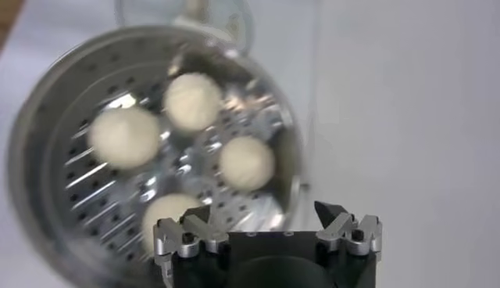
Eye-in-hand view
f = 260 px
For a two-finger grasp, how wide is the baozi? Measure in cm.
7.2 centimeters
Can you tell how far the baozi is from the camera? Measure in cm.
32.4 centimeters
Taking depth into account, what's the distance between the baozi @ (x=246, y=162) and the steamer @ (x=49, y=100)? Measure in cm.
21.8 centimeters
